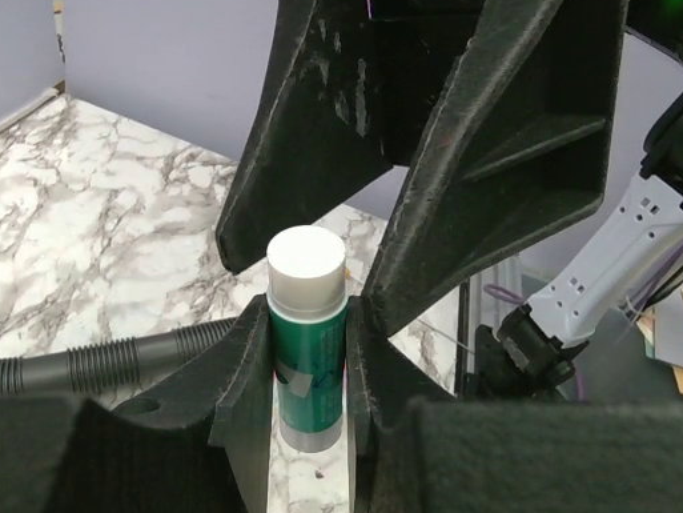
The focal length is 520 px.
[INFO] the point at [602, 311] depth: 527 mm.
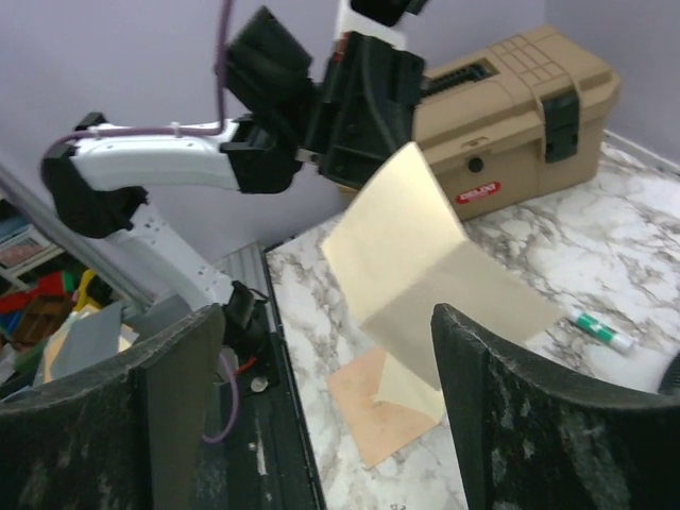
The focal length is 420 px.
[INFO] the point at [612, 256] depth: 629 mm.
